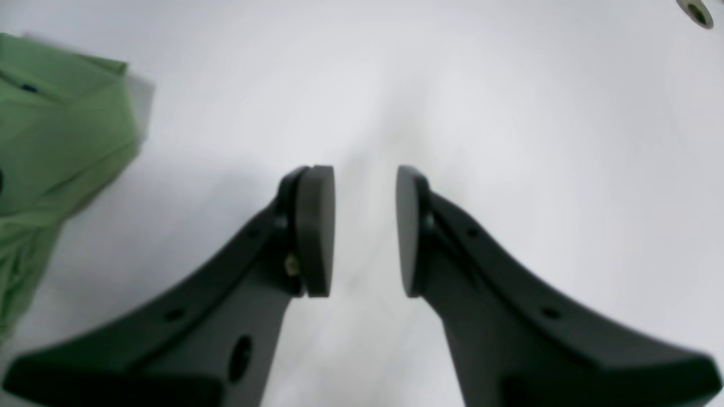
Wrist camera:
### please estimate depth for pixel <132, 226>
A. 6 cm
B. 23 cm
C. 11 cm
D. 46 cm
B

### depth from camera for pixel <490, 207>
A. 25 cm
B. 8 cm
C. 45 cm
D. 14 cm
A

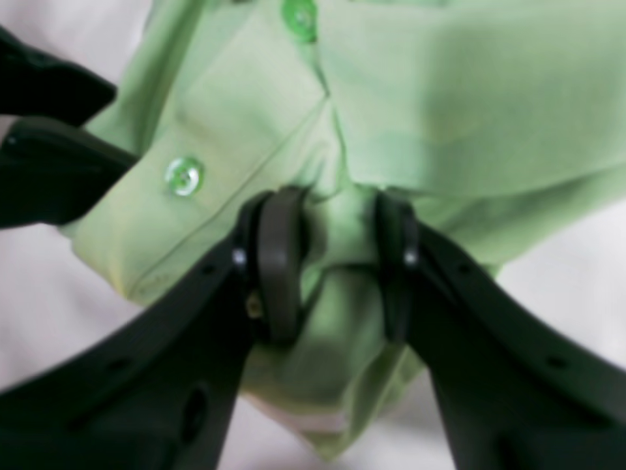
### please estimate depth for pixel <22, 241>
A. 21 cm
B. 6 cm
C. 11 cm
A

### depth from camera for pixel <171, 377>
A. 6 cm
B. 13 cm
A

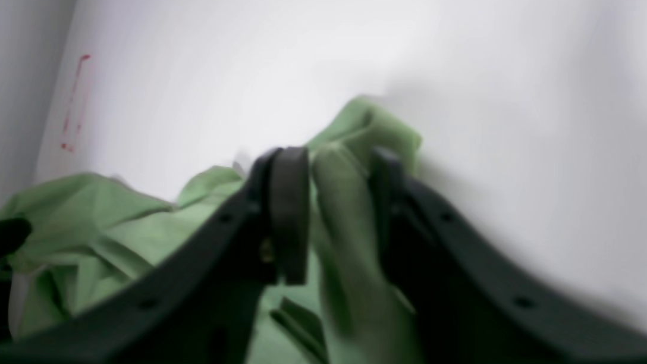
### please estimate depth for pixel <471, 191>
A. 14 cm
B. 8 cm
A

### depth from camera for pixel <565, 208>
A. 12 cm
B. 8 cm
A

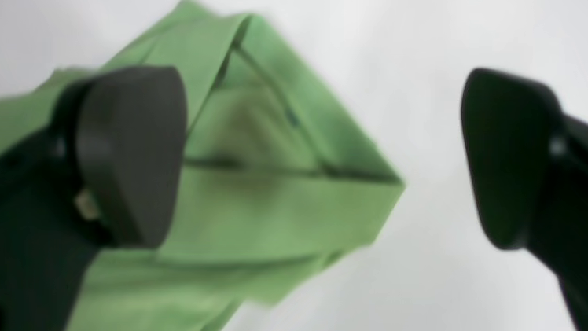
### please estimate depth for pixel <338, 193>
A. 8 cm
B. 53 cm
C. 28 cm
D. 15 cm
C

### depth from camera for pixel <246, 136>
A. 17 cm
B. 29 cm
B

